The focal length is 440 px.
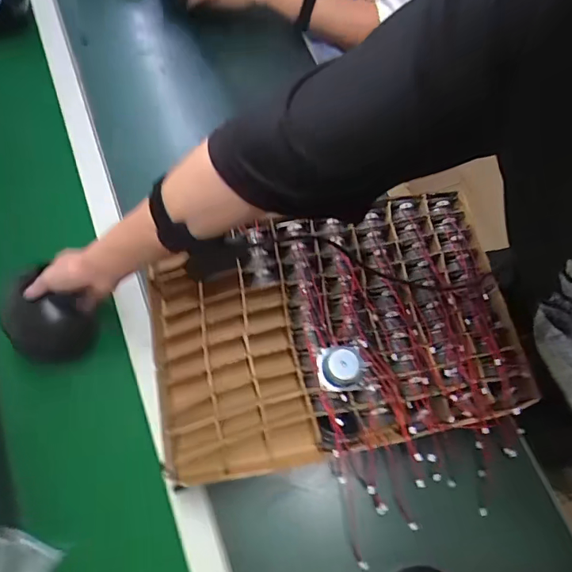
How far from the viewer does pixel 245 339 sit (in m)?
0.563

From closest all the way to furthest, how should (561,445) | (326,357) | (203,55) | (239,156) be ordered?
(239,156) → (326,357) → (561,445) → (203,55)

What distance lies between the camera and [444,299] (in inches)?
22.76

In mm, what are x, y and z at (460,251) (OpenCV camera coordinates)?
(241, -47, 610)

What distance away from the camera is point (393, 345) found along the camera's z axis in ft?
1.867

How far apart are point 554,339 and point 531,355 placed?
0.501 ft

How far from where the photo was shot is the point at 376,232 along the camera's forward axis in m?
0.617

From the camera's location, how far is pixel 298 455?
1.841 ft

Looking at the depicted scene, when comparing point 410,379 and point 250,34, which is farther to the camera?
point 250,34

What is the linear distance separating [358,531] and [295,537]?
0.082 meters

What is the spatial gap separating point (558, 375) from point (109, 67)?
826 millimetres

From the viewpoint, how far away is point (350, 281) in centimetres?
58.7

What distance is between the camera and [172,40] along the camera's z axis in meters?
0.758

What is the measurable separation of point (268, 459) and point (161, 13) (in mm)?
798

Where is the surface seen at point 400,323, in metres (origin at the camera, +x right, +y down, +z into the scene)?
(0.150, 0.049, 0.579)

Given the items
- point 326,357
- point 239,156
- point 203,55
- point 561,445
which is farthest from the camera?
point 203,55

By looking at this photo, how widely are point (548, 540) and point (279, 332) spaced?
0.412m

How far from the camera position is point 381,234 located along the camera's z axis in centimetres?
61.5

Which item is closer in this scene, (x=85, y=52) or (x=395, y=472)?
(x=395, y=472)

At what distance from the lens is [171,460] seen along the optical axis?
1.690 feet

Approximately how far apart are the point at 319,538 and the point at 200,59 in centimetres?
76.2

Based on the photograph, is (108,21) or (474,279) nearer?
(474,279)

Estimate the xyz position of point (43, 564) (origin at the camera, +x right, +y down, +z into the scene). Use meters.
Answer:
(-0.282, 0.324, 0.515)
